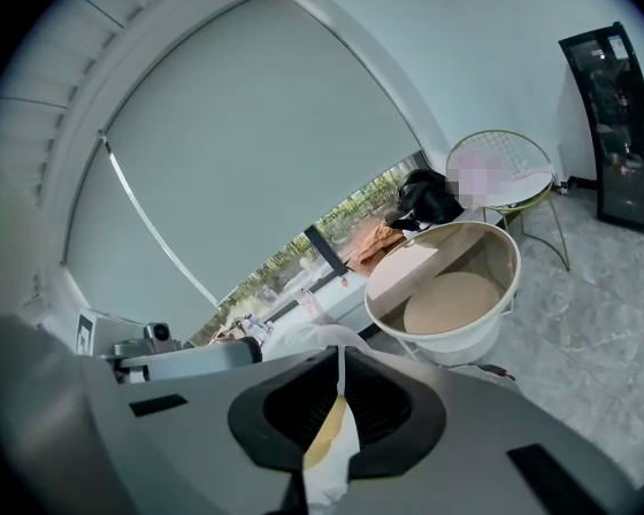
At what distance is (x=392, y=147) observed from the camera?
0.919m

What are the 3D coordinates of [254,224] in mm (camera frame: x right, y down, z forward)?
(-408, -198, 1020)

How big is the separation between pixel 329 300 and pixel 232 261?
0.669 meters

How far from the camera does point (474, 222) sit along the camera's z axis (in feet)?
1.912

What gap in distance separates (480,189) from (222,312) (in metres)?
2.166

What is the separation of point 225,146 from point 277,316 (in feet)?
4.001

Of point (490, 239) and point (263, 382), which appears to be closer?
point (263, 382)

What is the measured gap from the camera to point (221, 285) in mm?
1119

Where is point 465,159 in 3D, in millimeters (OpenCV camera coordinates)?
(701, -504, 633)

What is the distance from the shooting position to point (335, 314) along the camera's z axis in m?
0.989

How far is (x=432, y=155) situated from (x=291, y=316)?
4.801 ft

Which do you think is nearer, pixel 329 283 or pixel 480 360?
pixel 480 360

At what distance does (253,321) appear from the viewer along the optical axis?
1.144 m

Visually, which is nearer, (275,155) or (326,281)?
(275,155)

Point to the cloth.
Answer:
[329, 443]

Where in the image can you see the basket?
(454, 340)

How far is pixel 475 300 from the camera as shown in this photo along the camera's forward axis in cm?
58.7

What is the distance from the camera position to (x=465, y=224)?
642 mm

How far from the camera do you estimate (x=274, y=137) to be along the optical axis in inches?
34.69
